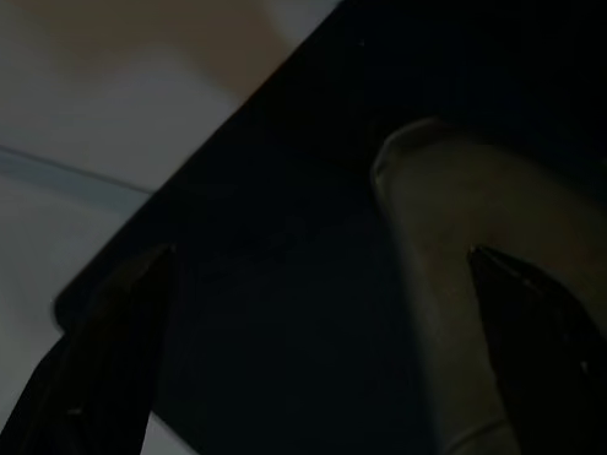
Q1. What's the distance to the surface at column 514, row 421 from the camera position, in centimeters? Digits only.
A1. 9.4

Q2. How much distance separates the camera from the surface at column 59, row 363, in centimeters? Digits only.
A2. 7.1

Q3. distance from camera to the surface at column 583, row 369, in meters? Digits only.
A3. 0.074

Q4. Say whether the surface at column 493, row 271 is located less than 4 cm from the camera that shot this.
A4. no

